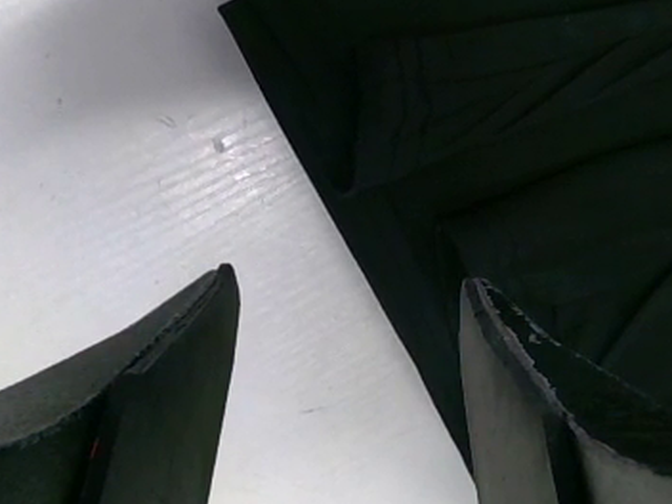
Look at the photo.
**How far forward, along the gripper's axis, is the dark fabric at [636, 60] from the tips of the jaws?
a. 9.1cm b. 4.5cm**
a

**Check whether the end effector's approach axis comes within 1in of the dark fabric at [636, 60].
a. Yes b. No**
b

